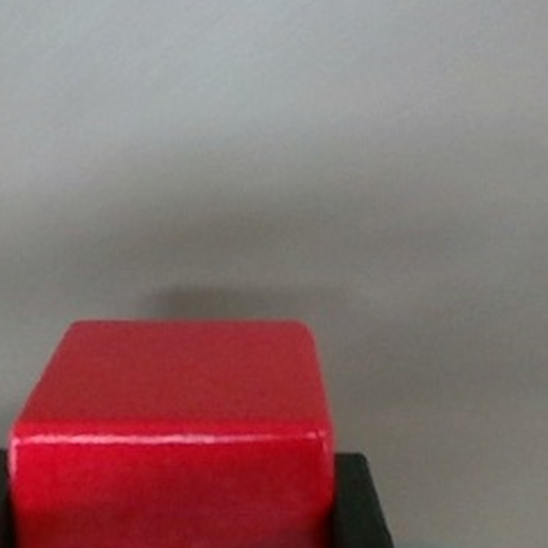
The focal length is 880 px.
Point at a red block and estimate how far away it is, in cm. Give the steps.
Position in the image: (171, 439)
Endpoints: (14, 510), (328, 510)
Apparent size = 328 − 14 = 314 px
Actual size ≈ 4.7 cm
Distance from the camera = focal length × actual size / apparent size = 880 × 4.7 / 314 = 13.2 cm
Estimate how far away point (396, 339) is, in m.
0.25
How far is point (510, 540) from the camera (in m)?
0.25
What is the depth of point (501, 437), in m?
0.25
